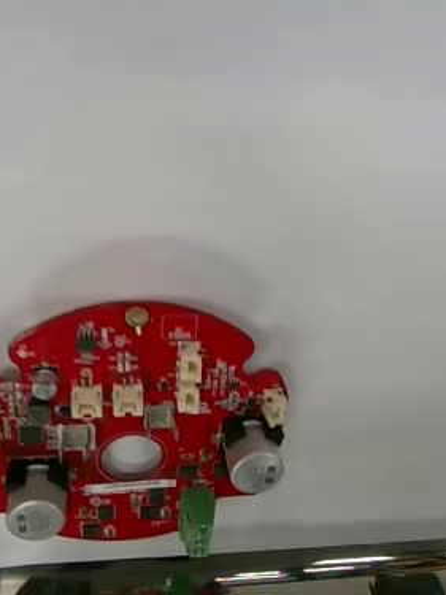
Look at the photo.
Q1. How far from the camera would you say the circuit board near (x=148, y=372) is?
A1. 173 mm

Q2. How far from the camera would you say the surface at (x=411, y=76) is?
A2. 175 mm

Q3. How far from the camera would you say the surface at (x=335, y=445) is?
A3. 209 mm

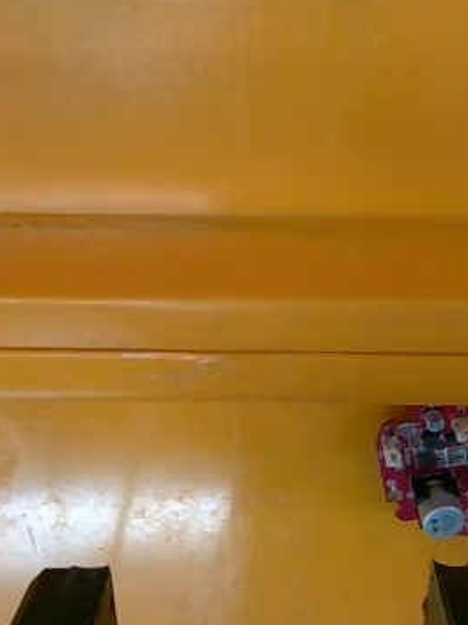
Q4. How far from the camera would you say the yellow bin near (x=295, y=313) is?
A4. 184 mm

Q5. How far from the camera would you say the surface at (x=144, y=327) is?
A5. 188 mm

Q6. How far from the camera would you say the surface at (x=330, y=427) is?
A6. 269 mm

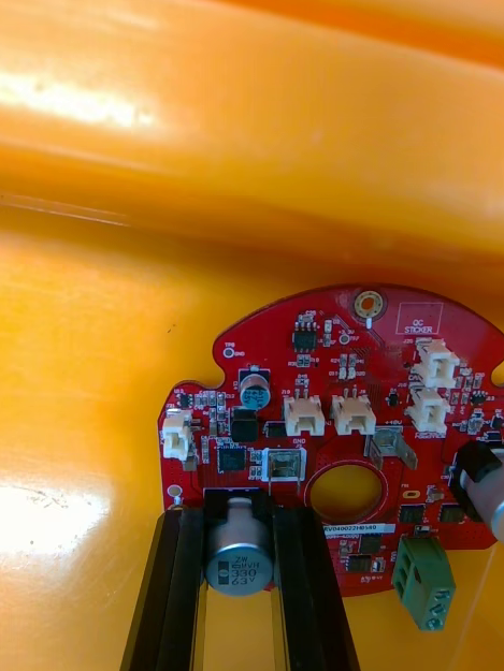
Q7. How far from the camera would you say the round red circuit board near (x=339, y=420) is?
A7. 97 mm

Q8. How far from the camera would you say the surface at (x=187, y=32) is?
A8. 88 mm

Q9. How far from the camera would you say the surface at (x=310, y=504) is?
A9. 112 mm

